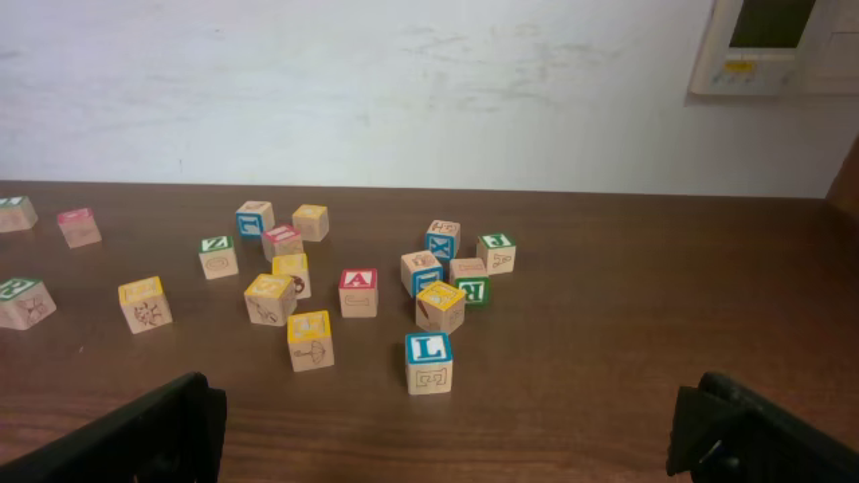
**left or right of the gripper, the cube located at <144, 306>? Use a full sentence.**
With respect to the fingers, the cube located at <144, 306> is located on the left.

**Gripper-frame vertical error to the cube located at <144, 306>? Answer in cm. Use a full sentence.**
The TCP, moving up or down in the tool frame to center on the cube located at <144, 306>, needs to go 12.6 centimetres down.

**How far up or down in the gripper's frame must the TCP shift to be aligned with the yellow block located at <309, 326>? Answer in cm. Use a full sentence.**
The up/down offset of the yellow block located at <309, 326> from the tool axis, in the gripper's frame, is 12.1 centimetres down.

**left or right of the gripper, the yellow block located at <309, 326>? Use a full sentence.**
With respect to the fingers, the yellow block located at <309, 326> is located on the left.

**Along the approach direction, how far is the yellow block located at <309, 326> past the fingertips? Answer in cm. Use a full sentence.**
The approach depth from the fingertips to the yellow block located at <309, 326> is about 19.4 centimetres.

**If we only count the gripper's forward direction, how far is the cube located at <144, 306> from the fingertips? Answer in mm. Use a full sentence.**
The fingertips would draw even with the cube located at <144, 306> after a forward move of 227 millimetres.

